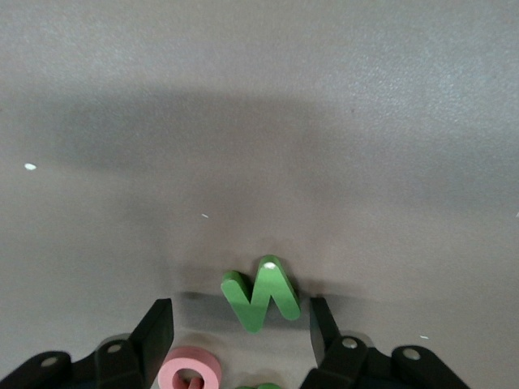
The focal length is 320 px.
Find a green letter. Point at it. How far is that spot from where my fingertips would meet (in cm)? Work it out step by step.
Where the fingertips would meet: at (240, 310), depth ≈ 16.4 cm
Green letter: at (261, 293), depth ≈ 14.8 cm
Forward = object depth − fingertip depth = 14.8 − 16.4 = -1.6 cm
Right of the fingertips ≈ 1.1 cm
Down from the fingertips ≈ -1.4 cm
Straight-line distance = √(forward² + right² + down²) = √((-1.6)² + 1.1² + (-1.4)²) = 2.4 cm
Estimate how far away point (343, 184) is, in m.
0.138
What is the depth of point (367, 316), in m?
0.154
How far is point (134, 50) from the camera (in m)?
0.130
